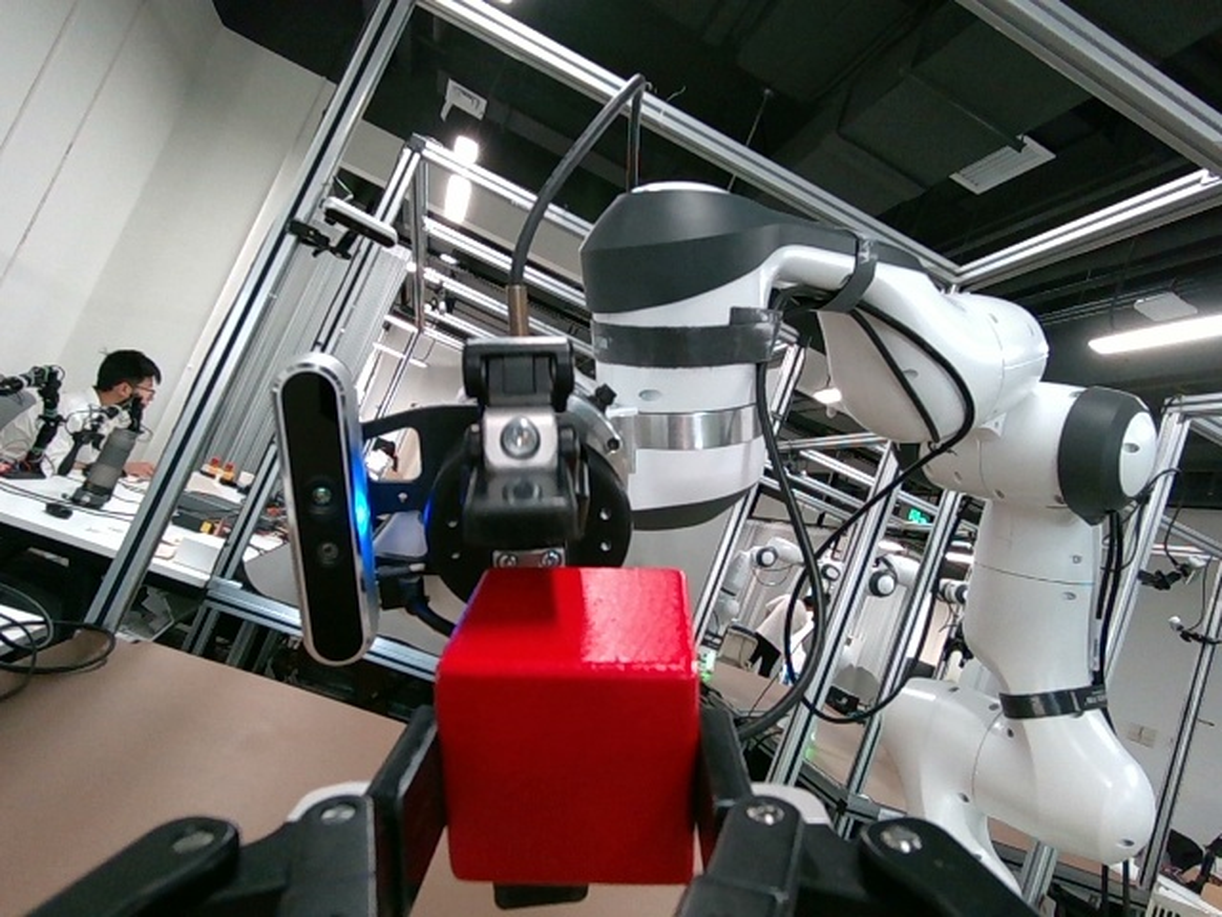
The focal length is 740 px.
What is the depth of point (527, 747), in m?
0.14
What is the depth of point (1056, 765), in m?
0.63
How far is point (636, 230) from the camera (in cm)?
39.3
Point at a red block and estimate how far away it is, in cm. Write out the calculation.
Pixel: (566, 673)
Opposite edges: (440, 725), (697, 725)
Apparent size = 697 − 440 = 257 px
Real size ≈ 4.9 cm
Distance = focal length × real size / apparent size = 740 × 4.9 / 257 = 14.1 cm
